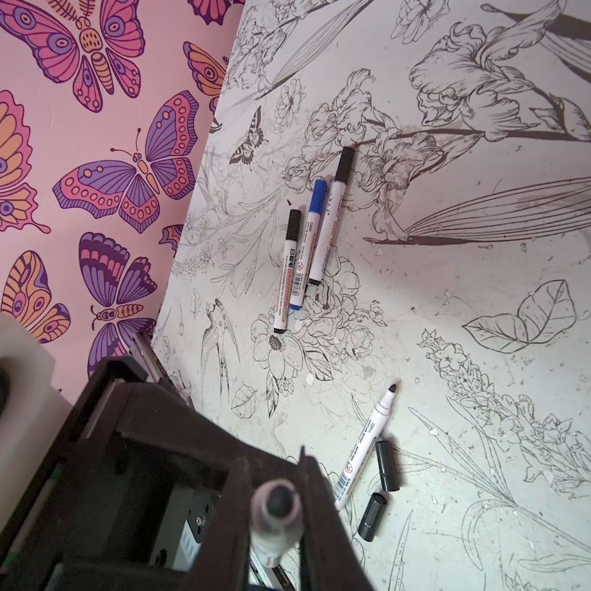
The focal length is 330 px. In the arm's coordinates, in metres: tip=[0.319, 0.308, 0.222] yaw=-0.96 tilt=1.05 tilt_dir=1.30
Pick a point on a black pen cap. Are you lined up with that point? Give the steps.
Black pen cap: pixel (384, 448)
Going straight down, the gripper lands at: (492, 421)
Gap right in the image ≈ -0.080 m
Gap up in the image ≈ -0.025 m
Image right, in the arm's axes = (cos(yaw), sin(yaw)) = (cos(-0.96), sin(-0.96)) = (0.574, -0.819)
Image up, in the arm's axes = (-sin(yaw), cos(yaw)) = (0.819, 0.574)
Move = gap right × image right + gap up × image up = -0.080 × (0.574, -0.819) + (-0.025) × (0.819, 0.574) = (-0.066, 0.051) m
Goal = tip + move = (0.319, 0.308) + (-0.066, 0.051) = (0.253, 0.359) m
Distance to move = √((-0.066)² + 0.051²) = 0.083 m
Lined up (within 0.02 m)? 0.083 ≥ 0.02, so no
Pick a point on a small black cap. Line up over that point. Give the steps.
Small black cap: pixel (279, 503)
Going straight down, the gripper lands at: (492, 421)
Gap right in the image ≈ 0.017 m (measured parallel to the ground, though from here the point appears left of the landing spot)
Gap up in the image ≈ -0.001 m
Image right, in the arm's axes = (cos(yaw), sin(yaw)) = (cos(-0.96), sin(-0.96)) = (0.574, -0.819)
Image up, in the arm's axes = (-sin(yaw), cos(yaw)) = (0.819, 0.574)
Move = gap right × image right + gap up × image up = 0.017 × (0.574, -0.819) + (-0.001) × (0.819, 0.574) = (0.009, -0.014) m
Goal = tip + move = (0.319, 0.308) + (0.009, -0.014) = (0.328, 0.294) m
Distance to move = √(0.009² + (-0.014)²) = 0.017 m
Lined up before the move (within 0.02 m)? 0.017 < 0.02, so yes
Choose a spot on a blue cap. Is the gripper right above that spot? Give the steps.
Blue cap: pixel (318, 195)
Going straight down, the gripper lands at: (492, 421)
Gap right in the image ≈ -0.128 m
Gap up in the image ≈ 0.210 m
Image right, in the arm's axes = (cos(yaw), sin(yaw)) = (cos(-0.96), sin(-0.96)) = (0.574, -0.819)
Image up, in the arm's axes = (-sin(yaw), cos(yaw)) = (0.819, 0.574)
Move = gap right × image right + gap up × image up = -0.128 × (0.574, -0.819) + 0.210 × (0.819, 0.574) = (0.099, 0.225) m
Goal = tip + move = (0.319, 0.308) + (0.099, 0.225) = (0.418, 0.533) m
Distance to move = √(0.099² + 0.225²) = 0.246 m
Lined up (within 0.02 m)? 0.246 ≥ 0.02, so no
